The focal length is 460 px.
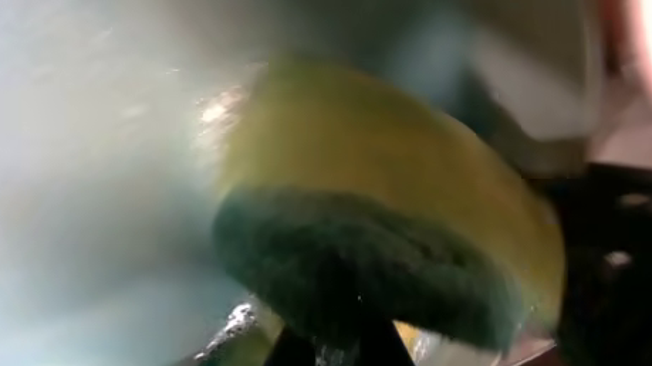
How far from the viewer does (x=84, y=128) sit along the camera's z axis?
67mm

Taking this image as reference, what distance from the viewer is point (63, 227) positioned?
7.4 cm

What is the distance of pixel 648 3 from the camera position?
102 mm

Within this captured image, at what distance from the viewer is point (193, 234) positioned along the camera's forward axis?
0.085 m

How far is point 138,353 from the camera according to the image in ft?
0.315

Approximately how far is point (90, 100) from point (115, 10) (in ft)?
0.044

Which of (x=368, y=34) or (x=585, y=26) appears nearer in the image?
(x=368, y=34)

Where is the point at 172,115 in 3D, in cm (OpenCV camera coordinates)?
(-2.4, -1.0, 7.2)

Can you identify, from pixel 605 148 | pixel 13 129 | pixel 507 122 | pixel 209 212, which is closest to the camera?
pixel 13 129

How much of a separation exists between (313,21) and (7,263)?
0.200 feet

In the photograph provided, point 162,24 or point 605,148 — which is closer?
point 162,24

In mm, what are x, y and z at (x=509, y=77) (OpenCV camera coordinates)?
(40, -23, 97)

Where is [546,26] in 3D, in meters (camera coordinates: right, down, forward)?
(0.046, -0.033, 0.094)

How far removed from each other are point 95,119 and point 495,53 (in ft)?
0.245

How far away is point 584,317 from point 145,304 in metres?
0.084

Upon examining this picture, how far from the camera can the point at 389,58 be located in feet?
0.271

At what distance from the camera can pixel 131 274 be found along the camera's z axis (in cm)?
8.5

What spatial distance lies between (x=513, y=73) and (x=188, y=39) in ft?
0.223

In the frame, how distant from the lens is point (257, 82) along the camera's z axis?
0.075 meters

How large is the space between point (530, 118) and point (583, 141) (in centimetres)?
2.6

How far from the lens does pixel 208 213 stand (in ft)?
0.276

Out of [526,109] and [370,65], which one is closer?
[370,65]

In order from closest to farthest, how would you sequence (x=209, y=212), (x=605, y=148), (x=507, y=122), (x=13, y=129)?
(x=13, y=129) → (x=209, y=212) → (x=507, y=122) → (x=605, y=148)
